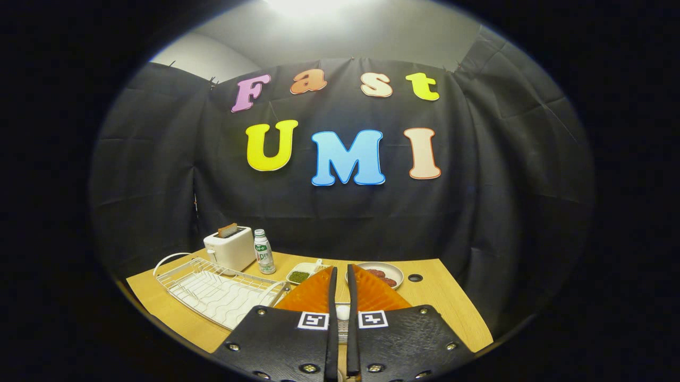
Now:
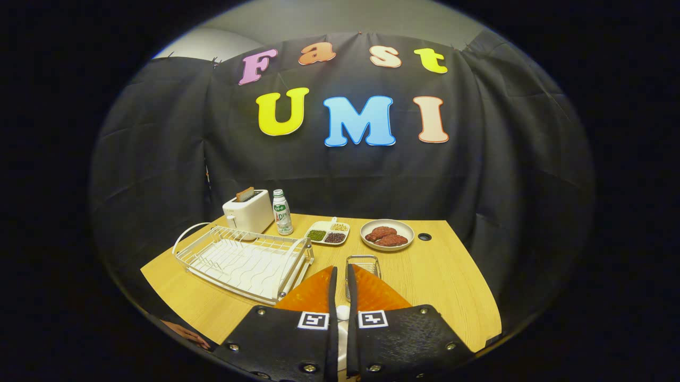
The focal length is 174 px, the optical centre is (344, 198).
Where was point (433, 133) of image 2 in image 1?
[424, 169]
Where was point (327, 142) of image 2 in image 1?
[314, 181]
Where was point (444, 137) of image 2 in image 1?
[436, 172]
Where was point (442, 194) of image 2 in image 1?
[435, 233]
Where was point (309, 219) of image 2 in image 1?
[293, 260]
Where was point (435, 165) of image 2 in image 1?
[427, 202]
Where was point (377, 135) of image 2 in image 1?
[366, 173]
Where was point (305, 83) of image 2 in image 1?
[295, 115]
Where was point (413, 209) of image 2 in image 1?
[404, 249]
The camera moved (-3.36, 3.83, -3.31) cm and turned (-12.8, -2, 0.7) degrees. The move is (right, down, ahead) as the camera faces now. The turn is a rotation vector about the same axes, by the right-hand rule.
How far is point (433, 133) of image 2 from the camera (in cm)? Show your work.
Match in image 1: (424, 169)
Lens distortion: too large to triangulate
Depth by eye: about 72.9 cm
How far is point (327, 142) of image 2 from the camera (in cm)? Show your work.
Match in image 1: (314, 181)
Lens distortion: too large to triangulate
Depth by eye: about 79.2 cm
